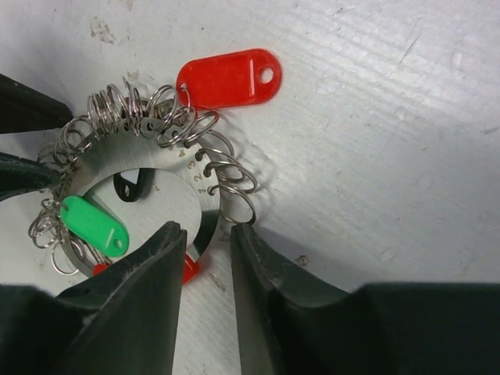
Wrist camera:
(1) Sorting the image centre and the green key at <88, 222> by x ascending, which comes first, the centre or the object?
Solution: the object
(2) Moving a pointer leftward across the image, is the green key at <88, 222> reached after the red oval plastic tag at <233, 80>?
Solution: yes
